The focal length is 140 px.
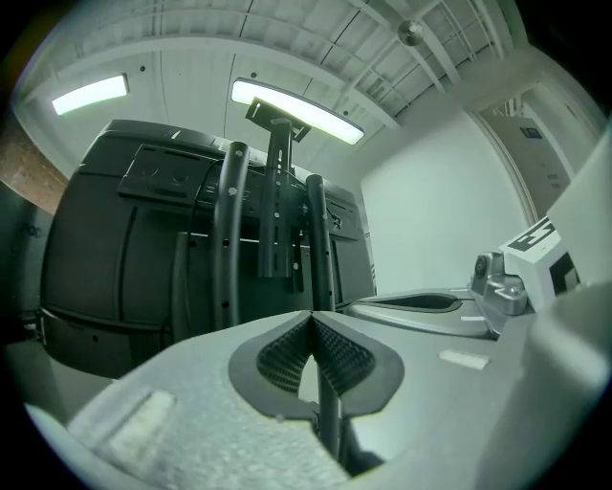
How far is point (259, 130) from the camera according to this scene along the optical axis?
1426 millimetres

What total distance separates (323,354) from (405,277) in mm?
1428

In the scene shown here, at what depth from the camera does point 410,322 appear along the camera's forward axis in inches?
2.88

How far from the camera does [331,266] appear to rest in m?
0.331

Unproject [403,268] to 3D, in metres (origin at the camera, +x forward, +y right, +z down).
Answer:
(1.214, 0.886, 0.247)

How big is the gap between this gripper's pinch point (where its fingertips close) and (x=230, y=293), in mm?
148

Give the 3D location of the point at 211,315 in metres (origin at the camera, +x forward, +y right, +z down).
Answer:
(0.176, -0.142, 0.107)

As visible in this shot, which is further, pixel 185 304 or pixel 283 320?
pixel 185 304

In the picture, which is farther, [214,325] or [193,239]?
[193,239]

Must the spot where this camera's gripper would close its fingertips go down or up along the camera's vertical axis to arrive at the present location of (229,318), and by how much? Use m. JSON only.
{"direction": "down", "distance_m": 0.056}

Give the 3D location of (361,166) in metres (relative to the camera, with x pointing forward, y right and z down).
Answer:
(1.736, 0.706, -1.018)

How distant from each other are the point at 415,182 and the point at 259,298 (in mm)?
1541

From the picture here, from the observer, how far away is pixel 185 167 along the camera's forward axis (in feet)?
0.708

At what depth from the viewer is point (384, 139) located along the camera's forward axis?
1.392 m

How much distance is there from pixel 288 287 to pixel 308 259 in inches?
3.90

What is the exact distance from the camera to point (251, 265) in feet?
0.997

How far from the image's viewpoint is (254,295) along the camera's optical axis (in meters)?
0.288

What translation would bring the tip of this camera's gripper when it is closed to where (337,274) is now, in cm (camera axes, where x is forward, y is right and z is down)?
(40.0, 9.4, 6.2)

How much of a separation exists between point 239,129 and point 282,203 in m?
1.775

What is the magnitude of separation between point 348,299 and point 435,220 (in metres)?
1.088

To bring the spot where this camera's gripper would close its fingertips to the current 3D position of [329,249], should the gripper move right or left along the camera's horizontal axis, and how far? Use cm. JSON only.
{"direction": "right", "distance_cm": 4.1}

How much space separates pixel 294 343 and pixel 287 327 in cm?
1.2

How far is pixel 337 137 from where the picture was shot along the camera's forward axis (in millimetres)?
1210

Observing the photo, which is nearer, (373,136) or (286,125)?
(286,125)

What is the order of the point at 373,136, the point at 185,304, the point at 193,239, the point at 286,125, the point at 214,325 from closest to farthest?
the point at 214,325, the point at 185,304, the point at 193,239, the point at 286,125, the point at 373,136

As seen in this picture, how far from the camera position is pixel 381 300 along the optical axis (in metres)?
0.117

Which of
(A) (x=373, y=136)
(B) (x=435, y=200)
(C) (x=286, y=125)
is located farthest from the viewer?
(A) (x=373, y=136)
